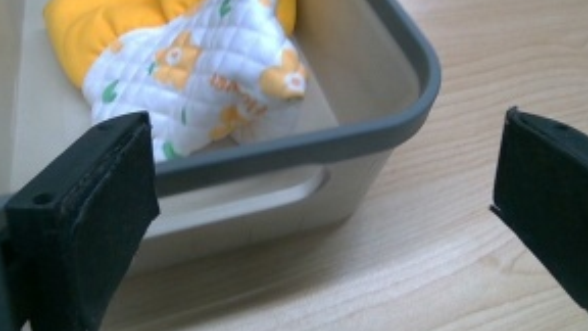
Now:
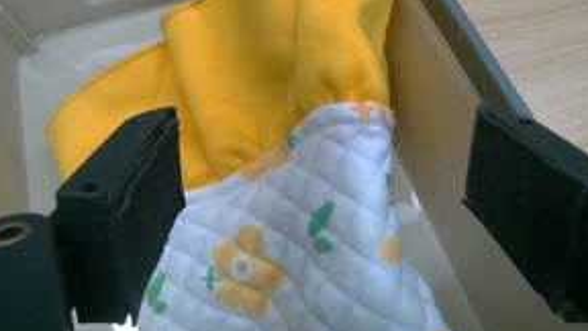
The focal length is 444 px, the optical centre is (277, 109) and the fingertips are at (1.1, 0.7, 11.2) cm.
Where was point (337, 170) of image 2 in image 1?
out of view
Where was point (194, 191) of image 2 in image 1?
[149, 29]
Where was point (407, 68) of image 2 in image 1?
out of view
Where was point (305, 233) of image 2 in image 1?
[217, 16]
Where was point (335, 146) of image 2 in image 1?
out of view
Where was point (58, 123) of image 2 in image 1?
[54, 3]
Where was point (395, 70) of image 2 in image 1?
out of view
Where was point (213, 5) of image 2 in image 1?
out of view
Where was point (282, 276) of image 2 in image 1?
[201, 52]
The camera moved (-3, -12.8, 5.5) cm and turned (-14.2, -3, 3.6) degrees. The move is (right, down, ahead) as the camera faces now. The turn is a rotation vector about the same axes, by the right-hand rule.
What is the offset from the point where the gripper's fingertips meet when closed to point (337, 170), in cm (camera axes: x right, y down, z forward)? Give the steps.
Same point in image 1: out of view, so can't triangulate
Depth ≈ 12.7 cm
Right of the camera = (x − centre x) × depth / focal length = (337 − 277) × 12.7 / 444 = 1.7 cm
Down from the camera = (y − centre y) × depth / focal length = (170 − 109) × 12.7 / 444 = 1.7 cm
Offset = (right, down, depth) − fingertips = (1.7, 1.7, 12.7) − (1.1, 0.7, 11.2) = (0.6, 1.0, 1.5) cm
Between the fingers? maybe
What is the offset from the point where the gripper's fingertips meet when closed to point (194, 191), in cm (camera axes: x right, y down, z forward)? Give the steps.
Same point in image 1: (149, 29)
Lens distortion: small
Corrected for the turn = (149, 29) rotated by (14.2, 3, -3.6) degrees = (156, -82)
Parallax in y = -82 − 191 = -273 px
Pixels from centre = -82 − 109 = -191 px
Depth = (focal length × move down − pixels from centre × move ahead) / parallax = (444 × (-12.8) − (-191) × 5.5) / (-273) = (-5683.2 − (-1050.5)) / (-273) = -4632.7 / (-273) = 17.0 cm
Right of the camera = (x − centre x) × depth / focal length = (194 − 277) × 17.0 / 444 = -3.2 cm
Down from the camera = (y − centre y) × depth / focal length = (191 − 109) × 17.0 / 444 = 3.1 cm
Offset = (right, down, depth) − fingertips = (-3.2, 3.1, 17.0) − (1.1, 0.7, 11.2) = (-4.3, 2.4, 5.8) cm
Between the fingers? no
